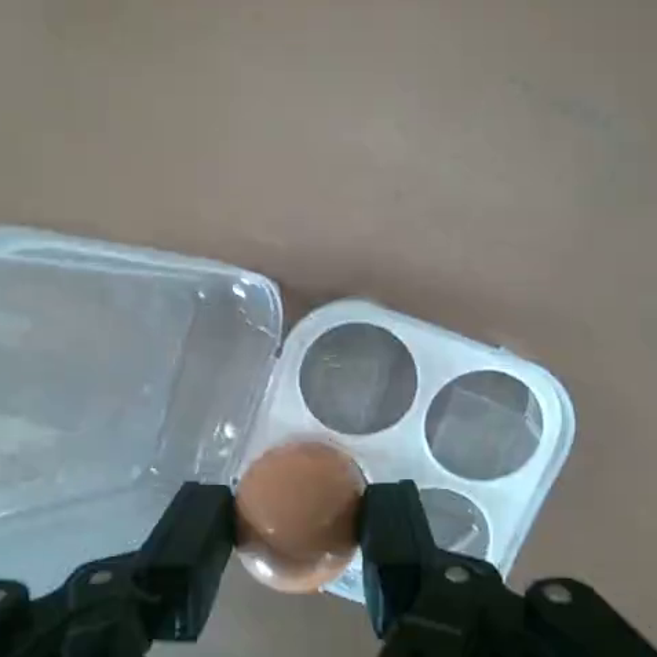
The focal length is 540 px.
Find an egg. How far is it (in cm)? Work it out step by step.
Pixel: (296, 496)
Edge pixels: (285, 591), (307, 439)
Span in pixels = sqrt((307 - 285)**2 + (591 - 439)**2) = 154 px
Physical span ~ 3.7 cm
Depth = focal length * physical span / span in pixels = 540 * 3.7 / 154 = 13.0 cm
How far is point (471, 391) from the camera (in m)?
0.212
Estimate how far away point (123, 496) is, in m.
0.178
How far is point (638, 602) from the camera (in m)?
0.229
